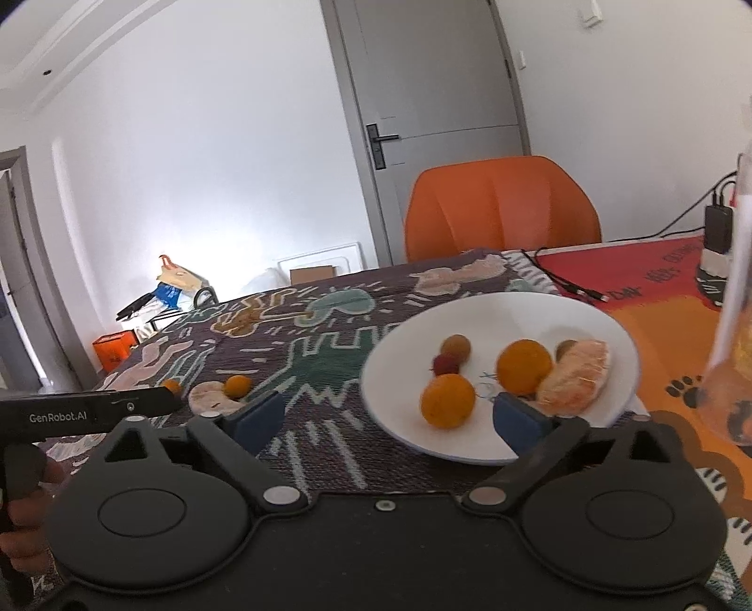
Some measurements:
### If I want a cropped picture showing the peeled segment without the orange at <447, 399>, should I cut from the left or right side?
Left

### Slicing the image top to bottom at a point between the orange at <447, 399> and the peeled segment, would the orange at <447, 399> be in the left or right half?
Left

